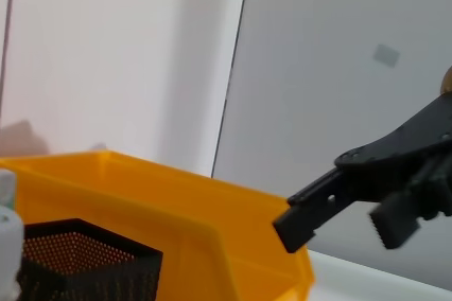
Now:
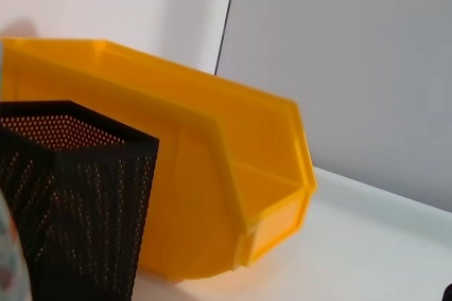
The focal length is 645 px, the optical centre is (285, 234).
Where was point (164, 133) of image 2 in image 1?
[167, 241]
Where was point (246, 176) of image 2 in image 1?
[246, 272]
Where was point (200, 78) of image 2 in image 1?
[199, 183]
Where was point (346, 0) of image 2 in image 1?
[335, 95]
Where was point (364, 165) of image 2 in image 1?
[361, 248]
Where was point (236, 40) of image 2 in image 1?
[232, 136]
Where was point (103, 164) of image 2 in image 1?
[110, 282]
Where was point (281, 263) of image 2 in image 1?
out of view
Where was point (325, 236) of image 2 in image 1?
out of view
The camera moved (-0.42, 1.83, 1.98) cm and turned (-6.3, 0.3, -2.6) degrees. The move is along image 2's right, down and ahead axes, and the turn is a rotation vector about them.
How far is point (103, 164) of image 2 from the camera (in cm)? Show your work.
Match in image 1: (110, 282)
Lens distortion: small
With the camera's turn undone = (110, 282) rotated by (6.3, -0.3, 2.6) degrees = (106, 203)
Disparity in y = 203 − 164 = 39 px
Pixels from centre = 203 − 234 = -31 px
Depth = (focal length × move down − pixels from centre × move ahead) ÷ disparity = (645 × 1.83 − (-31) × 1.98) ÷ 39 = (1180.35 − (-61.38)) ÷ 39 = 1241.73 ÷ 39 = 31.8 cm
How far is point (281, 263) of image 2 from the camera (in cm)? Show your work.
Match in image 1: out of view, so can't triangulate
Depth ≈ 51.5 cm
